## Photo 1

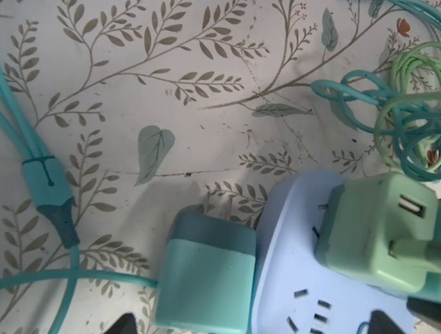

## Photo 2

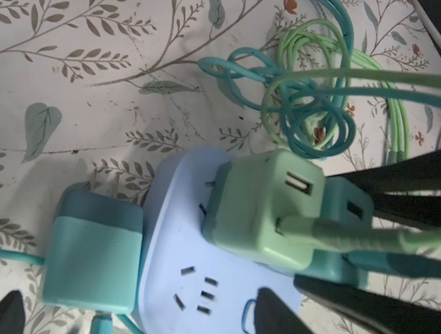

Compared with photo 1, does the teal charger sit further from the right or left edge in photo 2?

right

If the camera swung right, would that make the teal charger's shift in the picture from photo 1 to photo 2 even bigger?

yes

